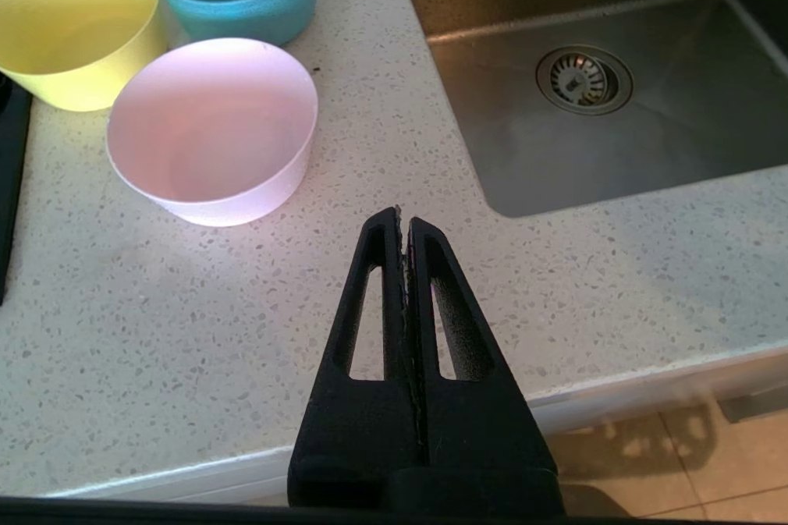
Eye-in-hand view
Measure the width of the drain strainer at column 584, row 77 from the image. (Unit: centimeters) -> 11.9 centimeters.
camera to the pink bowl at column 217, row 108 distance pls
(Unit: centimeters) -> 32.4 centimeters.
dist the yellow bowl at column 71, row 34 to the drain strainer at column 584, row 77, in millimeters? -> 582 millimeters.
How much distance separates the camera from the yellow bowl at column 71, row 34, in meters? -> 0.372 meters.
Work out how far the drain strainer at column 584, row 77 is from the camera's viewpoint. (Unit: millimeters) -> 648 millimeters.
